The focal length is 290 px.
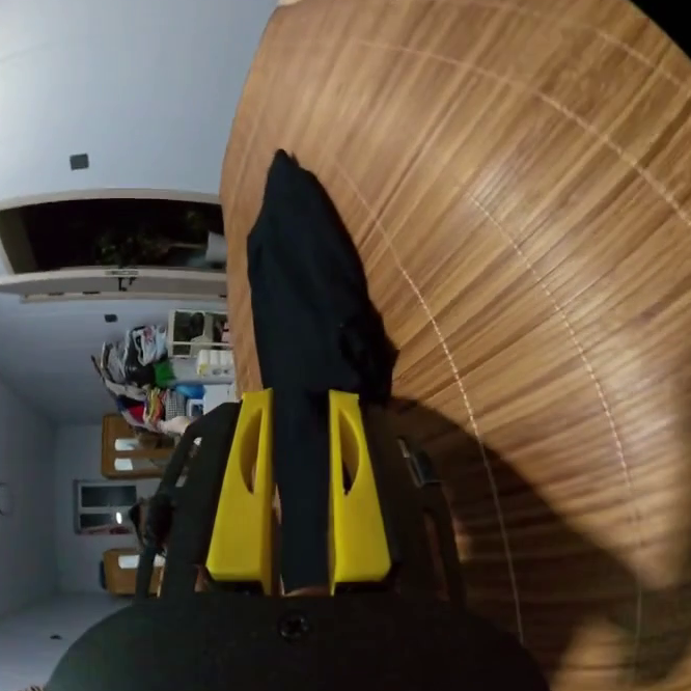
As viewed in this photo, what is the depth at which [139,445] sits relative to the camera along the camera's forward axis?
10.572 feet

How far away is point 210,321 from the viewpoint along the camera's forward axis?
228.9 cm

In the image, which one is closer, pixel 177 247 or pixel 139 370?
pixel 139 370

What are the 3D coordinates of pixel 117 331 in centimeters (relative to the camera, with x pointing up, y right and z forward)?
(22.9, -203.8, 213.5)

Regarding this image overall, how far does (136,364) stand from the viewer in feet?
6.732

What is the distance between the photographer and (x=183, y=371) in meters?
2.209

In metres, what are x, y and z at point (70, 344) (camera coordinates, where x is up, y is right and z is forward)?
(0.163, -2.627, 2.013)

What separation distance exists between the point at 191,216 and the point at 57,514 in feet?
15.385

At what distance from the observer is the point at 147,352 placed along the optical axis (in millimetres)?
2050

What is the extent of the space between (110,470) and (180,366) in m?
2.472

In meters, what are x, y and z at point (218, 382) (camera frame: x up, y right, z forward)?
(-0.290, -1.100, 2.339)

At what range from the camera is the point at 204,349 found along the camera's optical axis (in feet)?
7.180

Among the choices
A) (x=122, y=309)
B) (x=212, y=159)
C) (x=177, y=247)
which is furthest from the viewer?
(x=177, y=247)

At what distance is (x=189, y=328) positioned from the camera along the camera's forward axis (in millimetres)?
2180

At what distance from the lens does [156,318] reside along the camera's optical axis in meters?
2.187

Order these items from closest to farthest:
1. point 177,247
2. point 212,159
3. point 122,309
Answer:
point 212,159 → point 122,309 → point 177,247

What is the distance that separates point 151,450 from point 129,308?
7.905 ft

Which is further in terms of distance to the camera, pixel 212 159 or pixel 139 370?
pixel 139 370

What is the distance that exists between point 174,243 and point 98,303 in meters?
1.173

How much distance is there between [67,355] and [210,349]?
1701mm

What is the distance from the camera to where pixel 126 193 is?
4.197 ft

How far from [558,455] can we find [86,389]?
4235 mm
